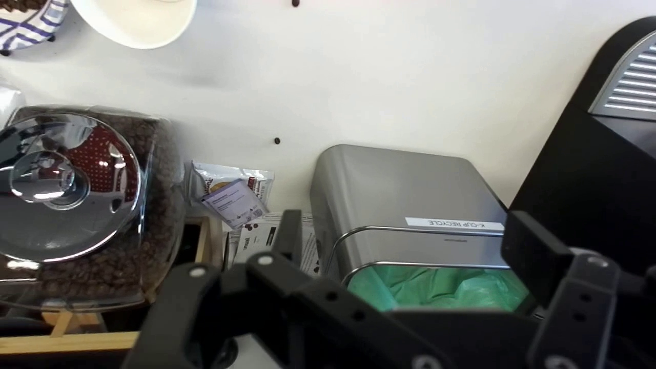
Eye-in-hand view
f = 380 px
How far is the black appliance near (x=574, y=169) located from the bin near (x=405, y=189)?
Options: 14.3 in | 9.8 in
9.8 in
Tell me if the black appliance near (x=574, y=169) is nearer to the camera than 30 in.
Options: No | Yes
Yes
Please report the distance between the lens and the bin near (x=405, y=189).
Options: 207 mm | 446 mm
446 mm
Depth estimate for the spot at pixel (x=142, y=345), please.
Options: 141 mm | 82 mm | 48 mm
82 mm
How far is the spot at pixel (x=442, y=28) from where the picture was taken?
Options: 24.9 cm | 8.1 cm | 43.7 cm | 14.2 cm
43.7 cm
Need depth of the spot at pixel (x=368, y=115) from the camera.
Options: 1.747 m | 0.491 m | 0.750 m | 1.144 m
0.491 m
